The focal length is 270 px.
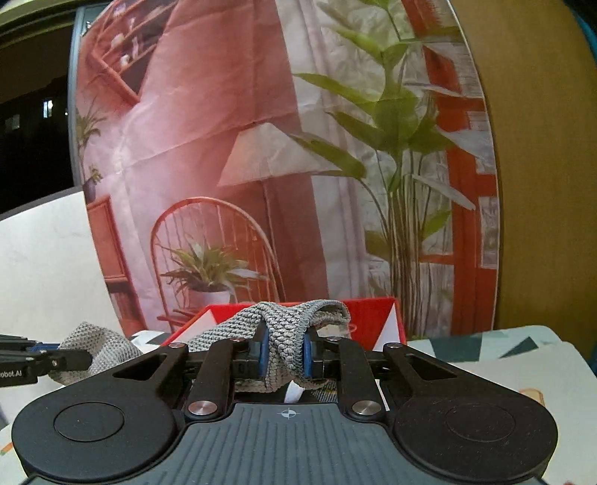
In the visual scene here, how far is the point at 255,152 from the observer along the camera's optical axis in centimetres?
58.5

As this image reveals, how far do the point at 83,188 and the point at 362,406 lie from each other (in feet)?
3.791

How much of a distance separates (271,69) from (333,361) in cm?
62.1

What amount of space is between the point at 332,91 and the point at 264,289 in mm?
484

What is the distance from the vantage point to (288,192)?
23.27 inches

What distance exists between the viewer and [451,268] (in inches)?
19.89

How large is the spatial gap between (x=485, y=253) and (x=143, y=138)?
916 mm

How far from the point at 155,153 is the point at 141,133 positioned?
0.307 feet

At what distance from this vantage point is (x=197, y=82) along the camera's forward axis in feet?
1.882

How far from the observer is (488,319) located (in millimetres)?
493

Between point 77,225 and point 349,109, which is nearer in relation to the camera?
point 349,109

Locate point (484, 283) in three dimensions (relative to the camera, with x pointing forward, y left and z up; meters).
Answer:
(0.481, -0.424, -0.053)

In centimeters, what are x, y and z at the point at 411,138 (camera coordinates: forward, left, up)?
(46.5, -24.5, 23.4)

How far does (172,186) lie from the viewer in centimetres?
68.9

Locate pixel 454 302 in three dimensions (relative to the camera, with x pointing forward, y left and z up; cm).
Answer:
(51.8, -36.4, -9.4)

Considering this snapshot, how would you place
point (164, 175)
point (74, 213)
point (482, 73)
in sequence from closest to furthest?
point (482, 73), point (164, 175), point (74, 213)

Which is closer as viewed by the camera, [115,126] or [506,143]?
[506,143]

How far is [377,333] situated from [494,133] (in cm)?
45.2

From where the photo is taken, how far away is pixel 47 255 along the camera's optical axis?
901mm

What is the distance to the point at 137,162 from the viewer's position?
0.710 meters

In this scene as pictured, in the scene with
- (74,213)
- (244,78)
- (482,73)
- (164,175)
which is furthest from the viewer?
(74,213)

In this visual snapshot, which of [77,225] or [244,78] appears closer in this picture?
[244,78]

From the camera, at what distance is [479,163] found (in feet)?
1.396
